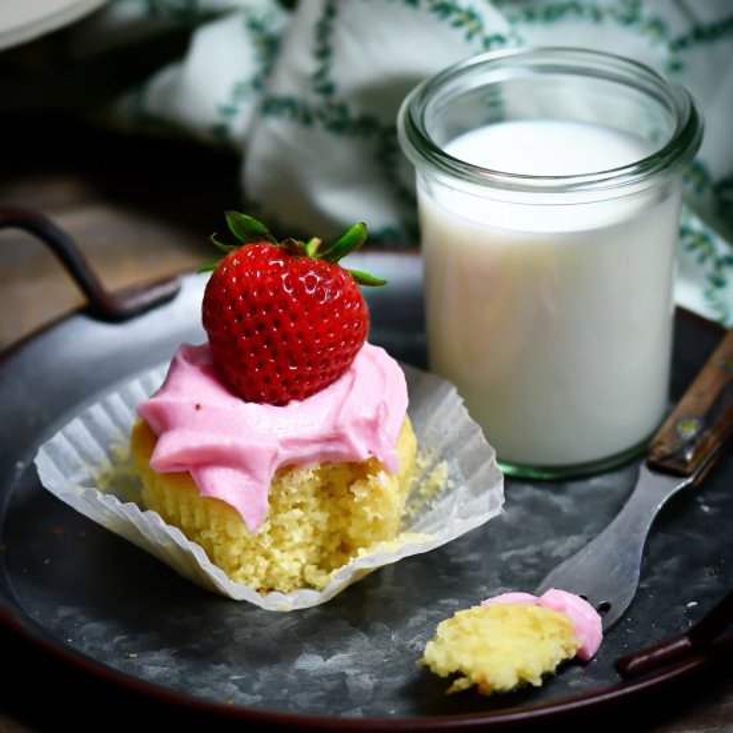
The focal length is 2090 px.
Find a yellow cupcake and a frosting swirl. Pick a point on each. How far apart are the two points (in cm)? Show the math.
Yellow cupcake: at (293, 516), depth ≈ 48.2 cm
Frosting swirl: at (271, 431), depth ≈ 47.2 cm
Gap in the image plane ≈ 2.1 cm
Depth gap = 48.2 − 47.2 = 1.0 cm
Straight-line distance = √(gap in the image plane² + depth gap²) = √(2.1² + 1.0²) = 2.3 cm
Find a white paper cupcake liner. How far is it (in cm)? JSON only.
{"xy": [168, 544], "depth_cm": 47.7}
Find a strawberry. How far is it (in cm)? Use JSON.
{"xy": [284, 312], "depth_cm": 47.2}
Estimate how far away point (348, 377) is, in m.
0.487
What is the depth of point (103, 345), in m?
0.569
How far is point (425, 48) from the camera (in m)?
0.611
